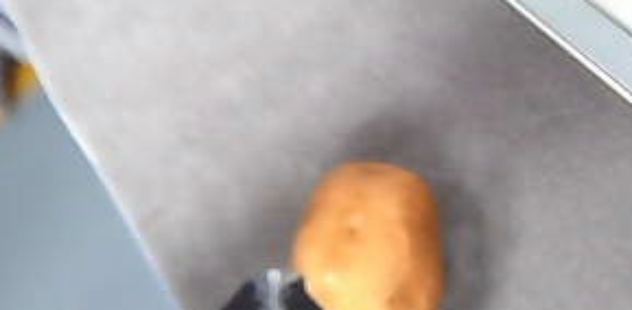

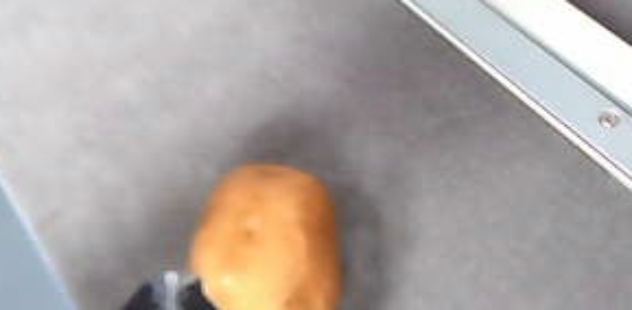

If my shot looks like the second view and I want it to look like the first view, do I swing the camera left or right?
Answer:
Left
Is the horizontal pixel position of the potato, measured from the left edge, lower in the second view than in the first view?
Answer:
Yes
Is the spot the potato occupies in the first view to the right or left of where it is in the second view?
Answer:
Right
